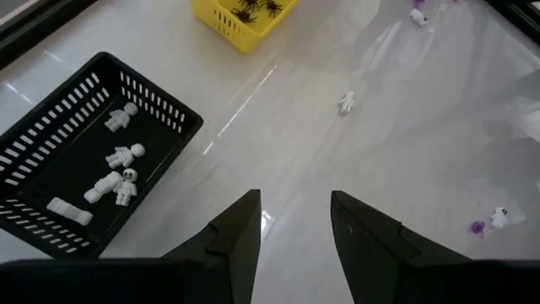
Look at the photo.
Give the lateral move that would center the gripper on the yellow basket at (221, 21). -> left 7.2 centimetres
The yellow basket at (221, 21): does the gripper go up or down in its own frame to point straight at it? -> up
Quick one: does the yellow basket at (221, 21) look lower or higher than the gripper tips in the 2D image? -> higher
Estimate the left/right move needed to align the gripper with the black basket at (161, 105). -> left 12.0 centimetres
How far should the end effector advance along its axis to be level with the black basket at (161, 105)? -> roughly 17.1 centimetres
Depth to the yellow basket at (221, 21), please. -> roughly 32.3 centimetres
